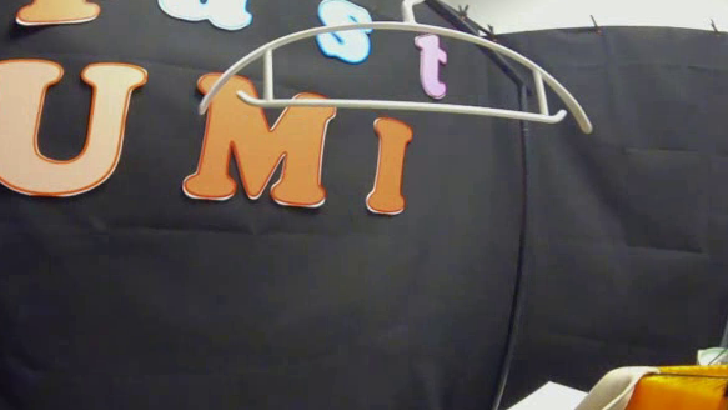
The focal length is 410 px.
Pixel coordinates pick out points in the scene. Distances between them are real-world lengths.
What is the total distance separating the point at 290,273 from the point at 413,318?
16.77 inches

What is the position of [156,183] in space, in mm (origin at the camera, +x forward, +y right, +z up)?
(695, -395, 56)

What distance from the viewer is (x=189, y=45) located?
73.6 centimetres

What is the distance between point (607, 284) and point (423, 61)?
41.24 inches

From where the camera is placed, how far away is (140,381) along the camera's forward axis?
2.144 ft

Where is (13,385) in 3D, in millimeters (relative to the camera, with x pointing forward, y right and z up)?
(486, -685, -404)

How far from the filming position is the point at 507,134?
1.342 meters

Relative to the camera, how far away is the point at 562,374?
1.184 m

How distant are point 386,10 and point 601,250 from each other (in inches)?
44.31

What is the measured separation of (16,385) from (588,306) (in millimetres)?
1663

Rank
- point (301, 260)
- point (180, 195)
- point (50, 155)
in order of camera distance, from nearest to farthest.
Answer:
point (50, 155)
point (180, 195)
point (301, 260)

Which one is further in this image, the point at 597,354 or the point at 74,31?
the point at 597,354

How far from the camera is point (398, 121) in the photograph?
1.065m

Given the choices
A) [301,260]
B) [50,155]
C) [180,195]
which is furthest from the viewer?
[301,260]

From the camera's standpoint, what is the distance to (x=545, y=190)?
4.119ft

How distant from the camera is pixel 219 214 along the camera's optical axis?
774mm

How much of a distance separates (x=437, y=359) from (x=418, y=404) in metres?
0.181

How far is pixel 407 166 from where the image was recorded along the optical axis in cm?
107.3

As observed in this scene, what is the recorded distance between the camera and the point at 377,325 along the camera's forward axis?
39.88 inches

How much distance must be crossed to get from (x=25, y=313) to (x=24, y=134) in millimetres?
396

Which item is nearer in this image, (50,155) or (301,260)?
(50,155)

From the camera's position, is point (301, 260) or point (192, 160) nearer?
point (192, 160)

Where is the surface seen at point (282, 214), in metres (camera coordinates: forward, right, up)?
(0.859, -0.176, -0.022)
